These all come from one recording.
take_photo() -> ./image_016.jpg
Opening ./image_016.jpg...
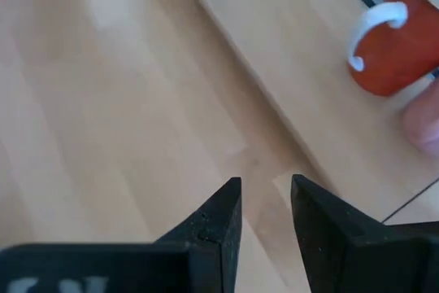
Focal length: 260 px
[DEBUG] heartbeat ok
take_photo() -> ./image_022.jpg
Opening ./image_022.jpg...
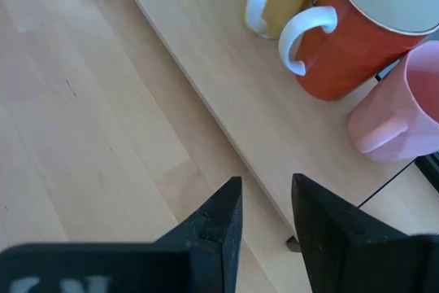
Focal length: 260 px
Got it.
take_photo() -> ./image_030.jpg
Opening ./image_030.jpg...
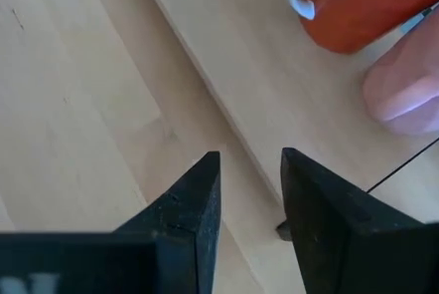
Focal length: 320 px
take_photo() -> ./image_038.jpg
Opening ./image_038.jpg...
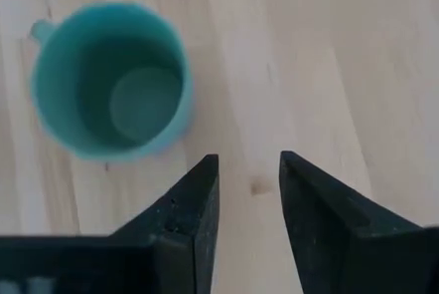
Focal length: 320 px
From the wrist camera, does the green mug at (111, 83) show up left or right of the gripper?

left

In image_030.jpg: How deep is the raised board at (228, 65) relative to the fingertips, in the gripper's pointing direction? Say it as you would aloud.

seven inches

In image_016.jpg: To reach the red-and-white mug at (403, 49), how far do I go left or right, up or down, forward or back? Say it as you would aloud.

six inches to the right, two inches up and six inches forward

